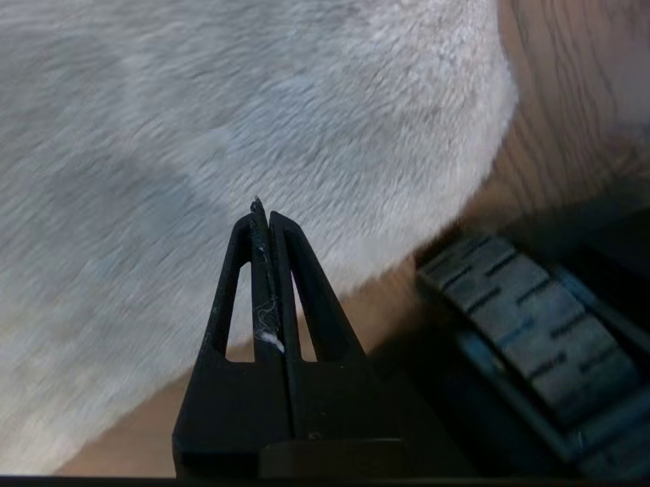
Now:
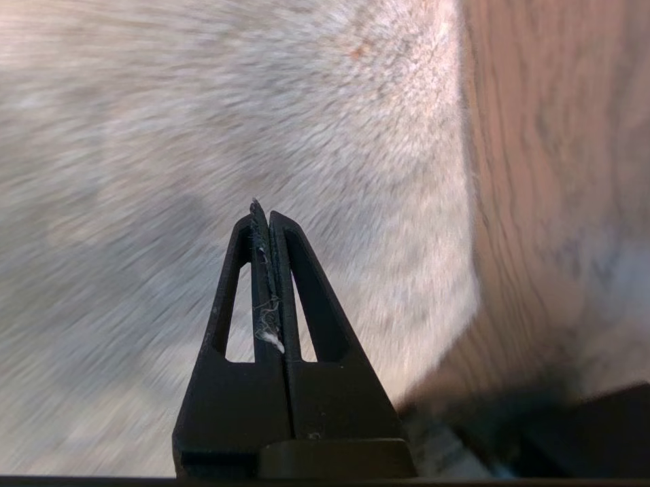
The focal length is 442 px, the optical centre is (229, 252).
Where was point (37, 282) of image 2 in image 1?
[26, 49]
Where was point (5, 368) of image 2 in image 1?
[18, 161]
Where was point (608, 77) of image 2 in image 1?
out of view
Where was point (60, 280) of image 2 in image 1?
[49, 45]
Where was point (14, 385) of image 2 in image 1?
[33, 182]
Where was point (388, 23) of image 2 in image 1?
out of view
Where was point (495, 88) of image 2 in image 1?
out of view
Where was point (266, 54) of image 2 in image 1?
out of view
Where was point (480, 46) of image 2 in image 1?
out of view
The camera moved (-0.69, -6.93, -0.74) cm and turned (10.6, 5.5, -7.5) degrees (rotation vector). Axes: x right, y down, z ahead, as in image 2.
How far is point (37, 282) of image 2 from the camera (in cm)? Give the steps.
Match in image 1: (26, 49)
Lens distortion: small
With the camera's turn undone = (26, 49) rotated by (-10.6, -5.5, 7.5) degrees = (12, 108)
Shift in y = 108 - 282 = -174 px
Pixels from centre = 108 - 252 = -144 px
Depth = (focal length * move down - pixels from centre * move ahead) / shift = (442 * (-6.93) - (-144) * (-0.74)) / (-174) = (-3063.06 - 106.56) / (-174) = -3169.62 / (-174) = 18.2 cm
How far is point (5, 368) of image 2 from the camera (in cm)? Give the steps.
Match in image 1: (18, 161)
Lens distortion: small
With the camera's turn undone = (18, 161) rotated by (-10.6, -5.5, 7.5) degrees = (-21, 211)
Shift in y = 211 - 368 = -157 px
Pixels from centre = 211 - 252 = -41 px
Depth = (focal length * move down - pixels from centre * move ahead) / shift = (442 * (-6.93) - (-41) * (-0.74)) / (-157) = (-3063.06 - 30.34) / (-157) = -3093.4 / (-157) = 19.7 cm
